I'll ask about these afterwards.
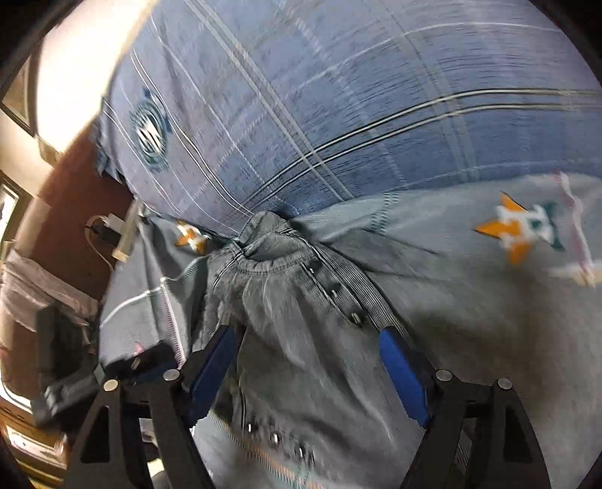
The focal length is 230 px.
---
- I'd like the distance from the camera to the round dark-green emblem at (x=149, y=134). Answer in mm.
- 278 mm
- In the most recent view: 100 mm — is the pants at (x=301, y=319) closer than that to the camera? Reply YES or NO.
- NO
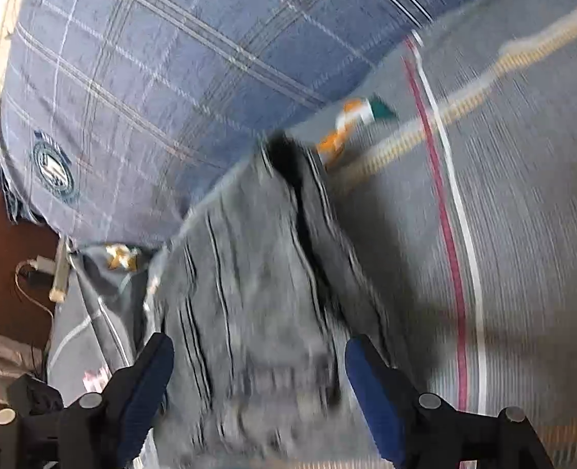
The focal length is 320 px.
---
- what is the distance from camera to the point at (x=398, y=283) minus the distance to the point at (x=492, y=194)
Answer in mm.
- 28 mm
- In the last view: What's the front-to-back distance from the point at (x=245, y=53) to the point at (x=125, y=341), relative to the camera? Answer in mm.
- 191 mm
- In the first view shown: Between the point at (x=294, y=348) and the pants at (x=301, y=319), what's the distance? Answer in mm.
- 27 mm
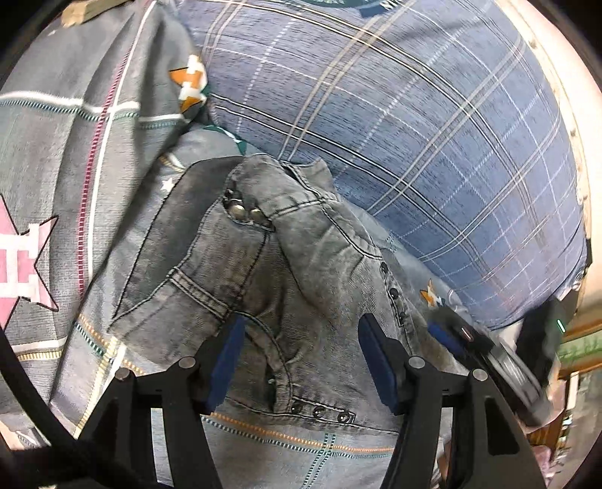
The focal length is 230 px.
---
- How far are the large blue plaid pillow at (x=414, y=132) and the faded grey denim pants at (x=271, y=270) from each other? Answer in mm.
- 248 mm
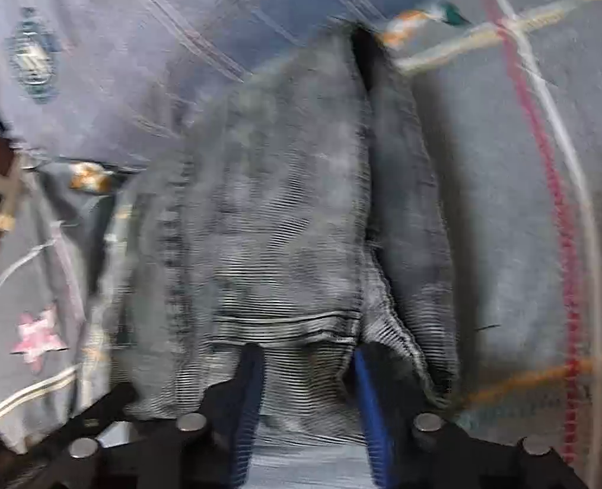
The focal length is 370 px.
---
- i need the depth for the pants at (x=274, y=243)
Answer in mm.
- 158 mm
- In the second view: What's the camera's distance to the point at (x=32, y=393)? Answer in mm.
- 182 mm
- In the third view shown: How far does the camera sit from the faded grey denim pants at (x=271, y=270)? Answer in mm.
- 213 mm
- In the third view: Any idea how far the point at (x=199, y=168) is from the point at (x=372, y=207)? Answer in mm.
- 250 mm
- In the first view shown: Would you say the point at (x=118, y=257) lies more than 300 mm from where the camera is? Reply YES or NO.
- YES
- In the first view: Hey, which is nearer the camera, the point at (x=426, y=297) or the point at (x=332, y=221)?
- the point at (x=426, y=297)
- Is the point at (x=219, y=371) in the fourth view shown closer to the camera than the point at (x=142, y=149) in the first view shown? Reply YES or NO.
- YES
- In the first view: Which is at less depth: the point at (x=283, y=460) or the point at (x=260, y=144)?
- the point at (x=283, y=460)
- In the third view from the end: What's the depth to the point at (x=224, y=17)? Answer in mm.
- 260 mm
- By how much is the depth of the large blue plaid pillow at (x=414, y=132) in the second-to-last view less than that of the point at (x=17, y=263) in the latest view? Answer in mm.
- 232 mm
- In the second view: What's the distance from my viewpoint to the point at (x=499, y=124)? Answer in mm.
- 148 mm
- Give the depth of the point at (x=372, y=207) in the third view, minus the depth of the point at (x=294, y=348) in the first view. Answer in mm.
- 148 mm
